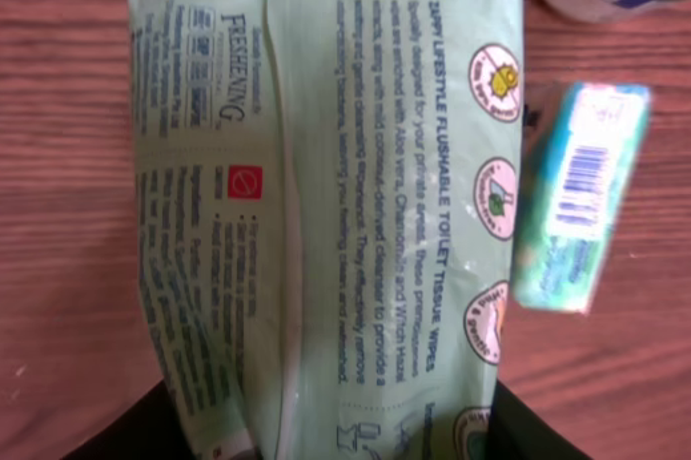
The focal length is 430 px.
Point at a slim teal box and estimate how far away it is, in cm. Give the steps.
Position in the image: (579, 156)
Edge pixels: (569, 311), (590, 84)
Size in the image = sqrt((590 - 569)**2 + (311 - 84)**2) = 228 px
Physical size ~ 7.4 cm
Distance from the camera = focal length * physical size / size in the image = 430 * 7.4 / 228 = 14.0 cm
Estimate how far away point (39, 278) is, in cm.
16.8
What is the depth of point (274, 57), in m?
0.070
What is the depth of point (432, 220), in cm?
6.5
